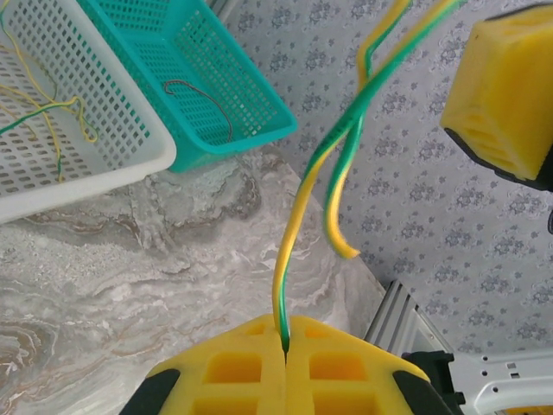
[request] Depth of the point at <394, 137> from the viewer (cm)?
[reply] 67.1 centimetres
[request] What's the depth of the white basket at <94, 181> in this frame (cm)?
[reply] 29.7 centimetres
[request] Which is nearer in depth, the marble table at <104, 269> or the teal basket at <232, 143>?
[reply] the marble table
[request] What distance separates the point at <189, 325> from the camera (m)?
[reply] 0.395 metres
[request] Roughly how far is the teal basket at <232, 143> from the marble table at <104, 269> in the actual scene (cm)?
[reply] 21.8 centimetres
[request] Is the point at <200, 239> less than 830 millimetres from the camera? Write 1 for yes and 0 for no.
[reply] 1
